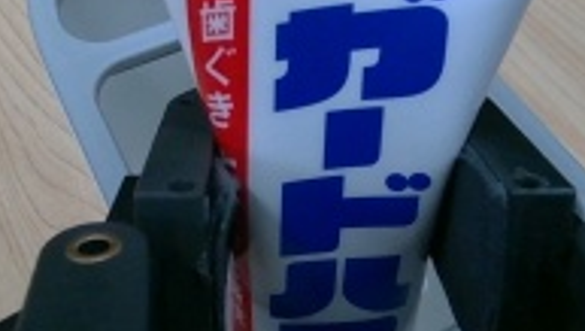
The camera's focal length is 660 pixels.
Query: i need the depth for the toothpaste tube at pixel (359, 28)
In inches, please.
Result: ~2.7 in
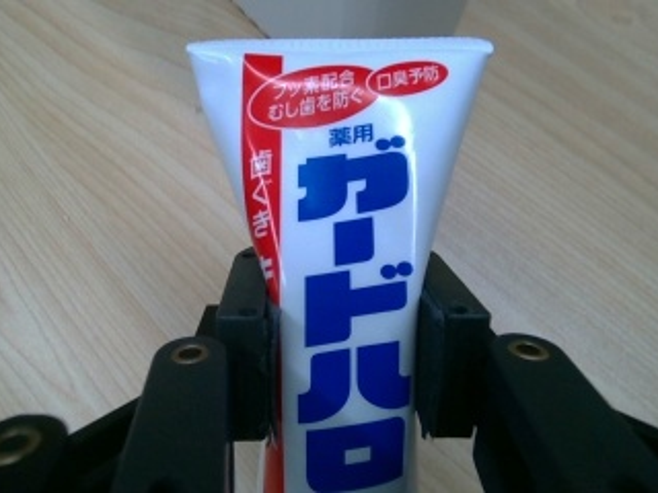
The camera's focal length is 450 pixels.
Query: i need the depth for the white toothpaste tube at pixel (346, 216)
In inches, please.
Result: ~3.0 in
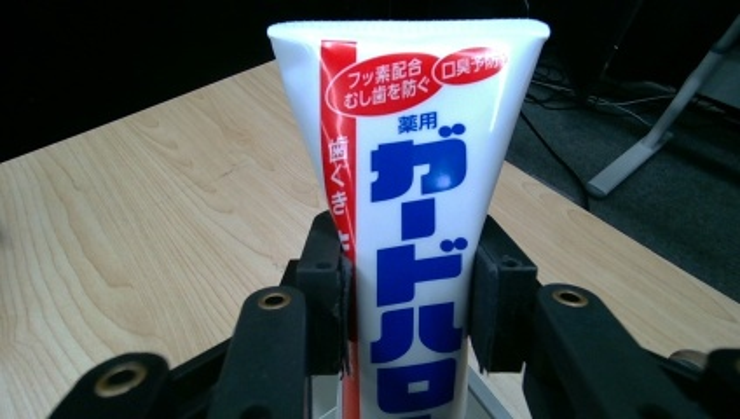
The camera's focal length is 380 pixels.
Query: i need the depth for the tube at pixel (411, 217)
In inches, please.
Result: ~3.0 in
